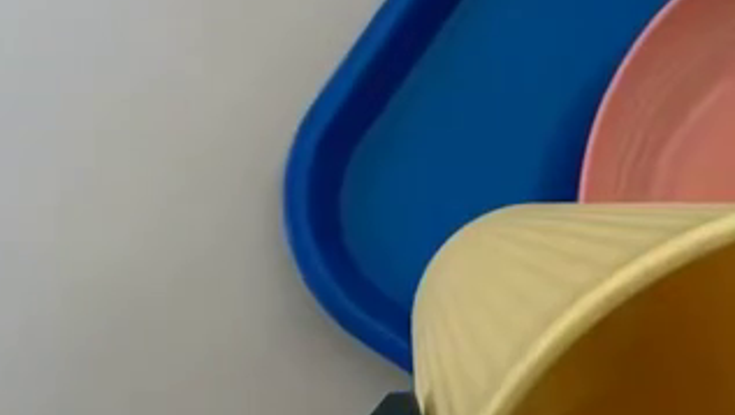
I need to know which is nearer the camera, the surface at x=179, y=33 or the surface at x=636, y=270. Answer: The surface at x=636, y=270
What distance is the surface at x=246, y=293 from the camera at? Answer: 12.4 inches
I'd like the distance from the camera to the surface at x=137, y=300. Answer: 12.3 inches
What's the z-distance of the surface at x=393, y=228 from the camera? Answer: 12.4 inches
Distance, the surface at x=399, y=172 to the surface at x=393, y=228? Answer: 0.9 inches
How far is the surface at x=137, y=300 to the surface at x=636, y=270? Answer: 10.6 inches
